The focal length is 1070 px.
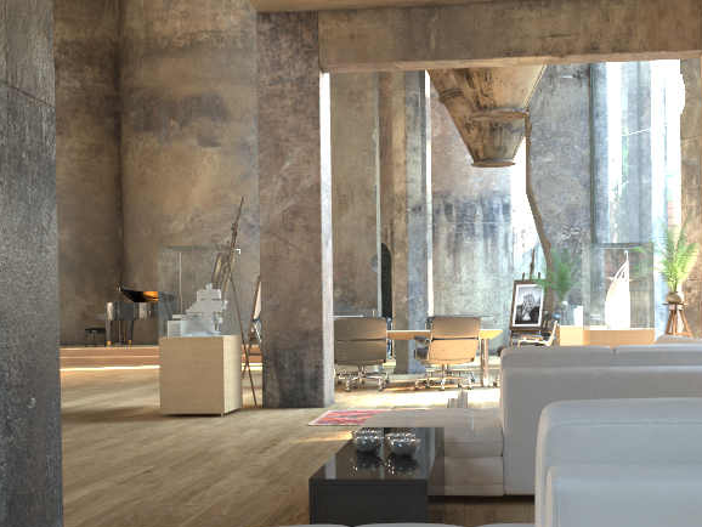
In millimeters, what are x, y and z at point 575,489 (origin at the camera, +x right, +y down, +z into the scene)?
(342, 345, 1602)

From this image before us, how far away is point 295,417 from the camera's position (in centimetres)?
940

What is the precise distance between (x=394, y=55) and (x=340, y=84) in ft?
23.7

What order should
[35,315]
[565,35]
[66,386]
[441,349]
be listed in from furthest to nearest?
[66,386] > [441,349] > [565,35] > [35,315]

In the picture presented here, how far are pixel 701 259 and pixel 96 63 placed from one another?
16730mm

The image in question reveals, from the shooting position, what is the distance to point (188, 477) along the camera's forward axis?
5.83 meters

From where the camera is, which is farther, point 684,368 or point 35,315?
point 684,368

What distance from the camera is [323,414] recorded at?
9.49 m

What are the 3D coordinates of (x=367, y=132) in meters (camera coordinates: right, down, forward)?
(0.27, -2.10, 17.47)

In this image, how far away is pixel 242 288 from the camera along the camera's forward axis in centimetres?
2431

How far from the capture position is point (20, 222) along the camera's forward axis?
3561 millimetres

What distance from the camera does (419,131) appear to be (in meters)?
16.6

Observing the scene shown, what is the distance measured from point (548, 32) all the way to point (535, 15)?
207 mm

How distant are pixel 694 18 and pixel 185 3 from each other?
54.2 ft

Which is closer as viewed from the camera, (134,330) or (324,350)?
(324,350)

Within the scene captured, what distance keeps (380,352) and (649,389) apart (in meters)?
7.83

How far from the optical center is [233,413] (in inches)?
388

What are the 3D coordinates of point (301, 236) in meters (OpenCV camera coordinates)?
(-0.48, -0.26, 10.45)

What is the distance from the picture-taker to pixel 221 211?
79.9ft

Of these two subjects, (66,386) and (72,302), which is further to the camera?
(72,302)

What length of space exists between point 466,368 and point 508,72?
5435mm

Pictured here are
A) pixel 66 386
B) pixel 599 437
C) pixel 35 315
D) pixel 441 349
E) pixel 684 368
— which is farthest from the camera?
pixel 66 386

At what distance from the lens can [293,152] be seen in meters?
10.5
